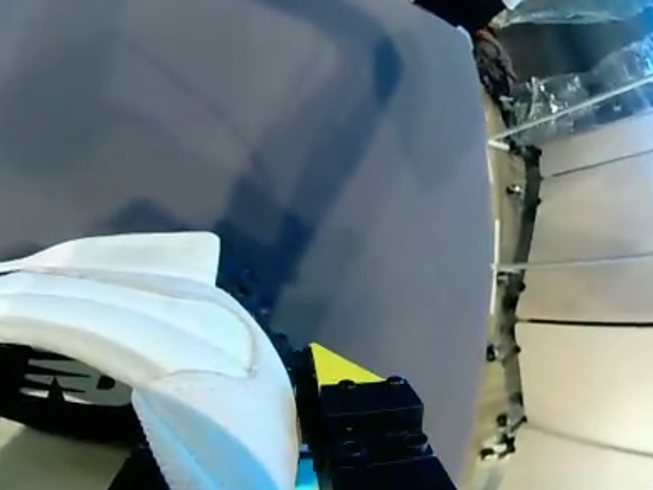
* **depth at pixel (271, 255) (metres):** 0.39
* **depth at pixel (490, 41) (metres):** 1.68
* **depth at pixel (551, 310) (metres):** 1.40
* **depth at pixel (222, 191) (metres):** 0.37
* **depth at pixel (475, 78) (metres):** 0.58
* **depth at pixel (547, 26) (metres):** 1.48
